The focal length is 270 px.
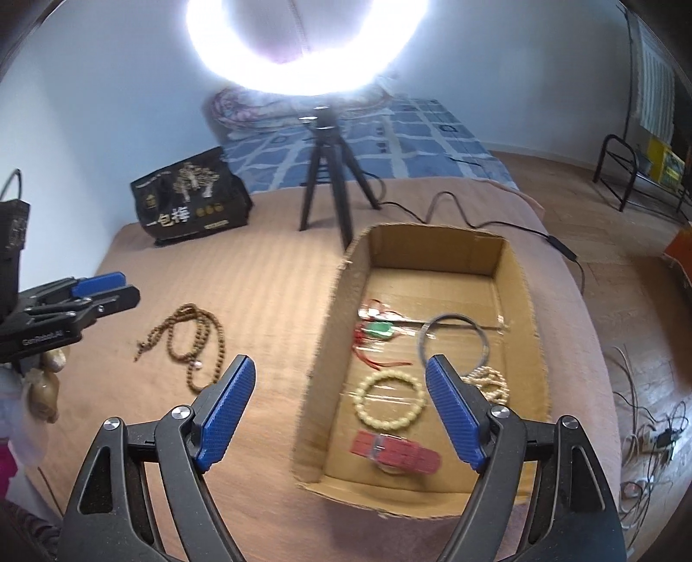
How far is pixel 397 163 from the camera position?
55.6cm

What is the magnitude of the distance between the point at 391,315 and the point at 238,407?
0.209m

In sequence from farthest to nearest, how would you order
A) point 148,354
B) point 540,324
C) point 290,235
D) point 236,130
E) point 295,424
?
point 236,130 → point 290,235 → point 148,354 → point 540,324 → point 295,424

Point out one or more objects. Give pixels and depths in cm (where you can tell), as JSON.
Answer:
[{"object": "dark ring bangle", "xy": [454, 333]}, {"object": "red watch strap", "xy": [393, 451], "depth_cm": 14.1}, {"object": "pale bead string", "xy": [489, 380]}, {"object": "open cardboard box", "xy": [523, 311], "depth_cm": 20.2}, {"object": "cream bead bracelet", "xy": [389, 402]}]

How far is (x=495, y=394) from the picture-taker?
19.3cm

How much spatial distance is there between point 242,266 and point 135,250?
36.3 cm

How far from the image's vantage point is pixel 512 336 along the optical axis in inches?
8.45

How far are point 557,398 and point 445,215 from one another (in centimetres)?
30.5

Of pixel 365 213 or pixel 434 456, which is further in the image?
pixel 365 213

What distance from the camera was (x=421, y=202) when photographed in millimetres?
413

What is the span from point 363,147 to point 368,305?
554mm

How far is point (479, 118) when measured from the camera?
116.0 cm

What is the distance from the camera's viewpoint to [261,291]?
0.341 m

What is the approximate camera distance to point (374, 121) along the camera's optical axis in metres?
0.830

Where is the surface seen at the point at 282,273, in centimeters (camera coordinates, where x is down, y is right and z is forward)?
(-1.9, -7.9, 35.7)

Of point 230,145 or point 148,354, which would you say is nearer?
point 148,354

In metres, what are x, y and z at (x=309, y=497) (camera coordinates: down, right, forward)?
(0.179, -0.026, 0.173)

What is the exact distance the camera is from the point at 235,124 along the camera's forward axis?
904mm
